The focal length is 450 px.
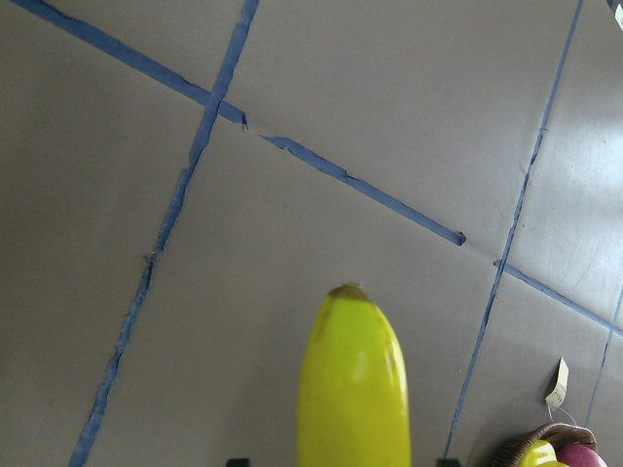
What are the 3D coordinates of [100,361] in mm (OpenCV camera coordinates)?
(-129, 76, 275)

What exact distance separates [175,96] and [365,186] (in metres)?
0.174

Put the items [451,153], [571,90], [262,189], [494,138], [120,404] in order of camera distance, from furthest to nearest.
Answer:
[571,90] → [494,138] → [451,153] → [262,189] → [120,404]

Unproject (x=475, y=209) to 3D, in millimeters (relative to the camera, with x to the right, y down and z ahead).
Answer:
(177, -29, 489)

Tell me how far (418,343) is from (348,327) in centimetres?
24.4

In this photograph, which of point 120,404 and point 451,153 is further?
point 451,153

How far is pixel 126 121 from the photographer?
0.874ft

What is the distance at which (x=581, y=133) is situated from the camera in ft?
2.023

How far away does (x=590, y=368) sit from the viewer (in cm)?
73.9

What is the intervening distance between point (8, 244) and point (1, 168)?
0.131ft

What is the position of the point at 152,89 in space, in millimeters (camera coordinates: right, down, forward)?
(-96, -88, 273)

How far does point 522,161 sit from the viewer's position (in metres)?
0.534

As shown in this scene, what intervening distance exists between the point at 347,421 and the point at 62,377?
0.626 feet

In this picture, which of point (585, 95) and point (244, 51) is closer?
point (244, 51)

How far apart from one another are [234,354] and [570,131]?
0.529 metres

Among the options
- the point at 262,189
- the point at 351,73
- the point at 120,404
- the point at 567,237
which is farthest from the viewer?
the point at 567,237

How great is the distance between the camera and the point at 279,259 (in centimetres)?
34.5

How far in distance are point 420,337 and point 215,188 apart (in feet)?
0.881

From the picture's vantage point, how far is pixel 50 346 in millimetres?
257

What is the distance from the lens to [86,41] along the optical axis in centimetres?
24.9

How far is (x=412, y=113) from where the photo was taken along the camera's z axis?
1.348 feet

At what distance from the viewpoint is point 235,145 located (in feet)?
1.019

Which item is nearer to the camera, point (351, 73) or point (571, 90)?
point (351, 73)
